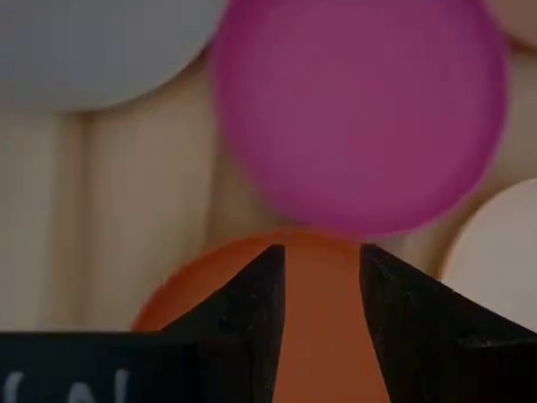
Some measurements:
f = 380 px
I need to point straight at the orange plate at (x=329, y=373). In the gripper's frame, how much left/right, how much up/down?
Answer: right: 1.3 centimeters, down: 14.3 centimeters
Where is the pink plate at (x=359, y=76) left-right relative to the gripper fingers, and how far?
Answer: right: 3.4 centimeters
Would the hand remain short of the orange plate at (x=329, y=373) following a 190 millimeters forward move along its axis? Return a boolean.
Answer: false
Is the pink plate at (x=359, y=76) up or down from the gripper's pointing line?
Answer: up
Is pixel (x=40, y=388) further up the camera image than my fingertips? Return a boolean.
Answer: false
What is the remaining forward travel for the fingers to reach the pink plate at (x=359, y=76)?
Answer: 17.8 centimeters
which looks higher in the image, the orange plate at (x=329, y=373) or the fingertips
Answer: the fingertips
